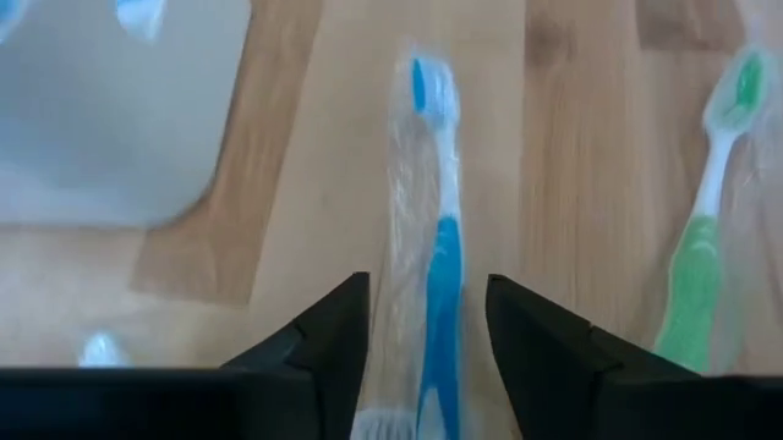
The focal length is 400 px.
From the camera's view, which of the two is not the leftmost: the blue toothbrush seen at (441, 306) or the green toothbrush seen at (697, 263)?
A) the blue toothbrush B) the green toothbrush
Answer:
B)
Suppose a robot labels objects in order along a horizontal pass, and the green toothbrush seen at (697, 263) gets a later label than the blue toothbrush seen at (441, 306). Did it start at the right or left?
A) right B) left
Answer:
B)
